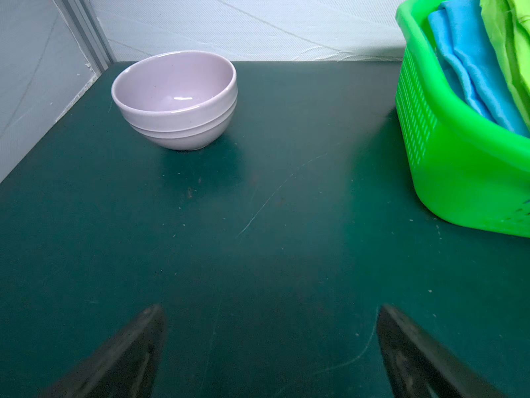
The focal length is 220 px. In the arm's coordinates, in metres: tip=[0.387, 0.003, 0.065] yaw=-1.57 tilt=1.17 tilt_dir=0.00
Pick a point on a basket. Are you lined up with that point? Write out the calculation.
Basket: pixel (473, 179)
Going straight down, the gripper lands at: (273, 343)
Error right in the image ≈ 0.131 m
Error up in the image ≈ 0.078 m
Image right, in the arm's axes = (cos(yaw), sin(yaw)) = (cos(-1.57), sin(-1.57)) = (0.001, -1.000)
Image up, in the arm's axes = (-sin(yaw), cos(yaw)) = (1.000, 0.001)
Move = error right × image right + error up × image up = 0.131 × (0.001, -1.000) + 0.078 × (1.000, 0.001) = (0.078, -0.131) m
New position = tip + move = (0.387, 0.003) + (0.078, -0.131) = (0.465, -0.128) m
Distance to move = √(0.078² + (-0.131)²) = 0.152 m
Lined up (within 0.02 m)? 0.152 ≥ 0.02, so no
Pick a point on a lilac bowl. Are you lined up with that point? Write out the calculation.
Lilac bowl: pixel (178, 99)
Going straight down, the gripper lands at: (273, 343)
Error right in the image ≈ -0.114 m
Error up in the image ≈ 0.227 m
Image right, in the arm's axes = (cos(yaw), sin(yaw)) = (cos(-1.57), sin(-1.57)) = (0.001, -1.000)
Image up, in the arm's axes = (-sin(yaw), cos(yaw)) = (1.000, 0.001)
Move = error right × image right + error up × image up = -0.114 × (0.001, -1.000) + 0.227 × (1.000, 0.001) = (0.227, 0.114) m
New position = tip + move = (0.387, 0.003) + (0.227, 0.114) = (0.614, 0.117) m
Distance to move = √(0.227² + 0.114²) = 0.254 m
Lined up (within 0.02 m)? 0.254 ≥ 0.02, so no
